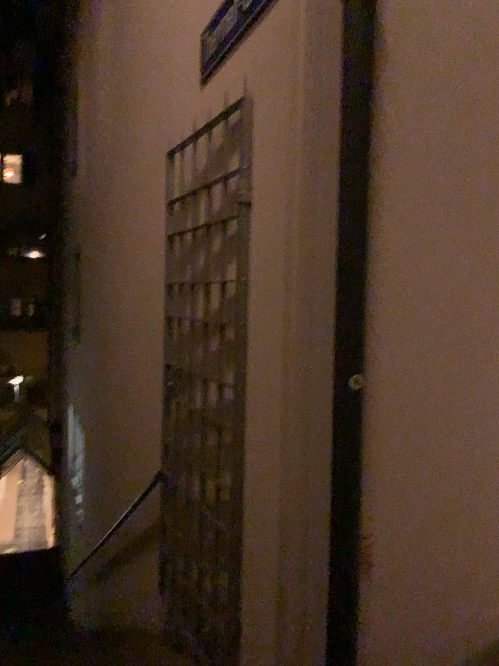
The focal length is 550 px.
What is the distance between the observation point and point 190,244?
7.81 feet

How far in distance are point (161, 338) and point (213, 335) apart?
92 cm

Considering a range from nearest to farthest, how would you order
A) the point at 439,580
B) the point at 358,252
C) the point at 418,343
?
the point at 358,252
the point at 418,343
the point at 439,580

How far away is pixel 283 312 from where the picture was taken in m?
1.56

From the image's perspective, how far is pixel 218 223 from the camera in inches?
80.4

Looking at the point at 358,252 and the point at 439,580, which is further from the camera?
the point at 439,580

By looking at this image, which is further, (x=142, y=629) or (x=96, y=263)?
(x=96, y=263)

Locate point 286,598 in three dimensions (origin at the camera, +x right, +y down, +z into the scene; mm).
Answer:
(104, 758, 1540)

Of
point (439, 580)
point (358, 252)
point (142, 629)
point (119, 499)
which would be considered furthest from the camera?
point (119, 499)

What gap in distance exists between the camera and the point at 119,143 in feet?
13.4

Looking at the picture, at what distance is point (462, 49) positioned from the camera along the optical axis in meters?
1.99

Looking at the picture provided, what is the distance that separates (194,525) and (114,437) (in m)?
1.86

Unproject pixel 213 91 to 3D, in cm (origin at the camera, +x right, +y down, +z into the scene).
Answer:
(-14, -90, 212)

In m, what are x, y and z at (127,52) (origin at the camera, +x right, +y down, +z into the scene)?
(-0.87, -1.96, 3.97)

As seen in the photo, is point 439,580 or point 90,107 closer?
point 439,580

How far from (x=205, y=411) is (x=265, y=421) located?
61 cm

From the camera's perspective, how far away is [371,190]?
5.71 feet

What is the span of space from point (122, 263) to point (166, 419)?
5.29 ft

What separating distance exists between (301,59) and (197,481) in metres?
1.59

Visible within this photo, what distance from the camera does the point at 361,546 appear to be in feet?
5.84

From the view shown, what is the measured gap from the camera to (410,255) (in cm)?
188

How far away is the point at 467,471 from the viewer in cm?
218

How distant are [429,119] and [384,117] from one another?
0.79 feet
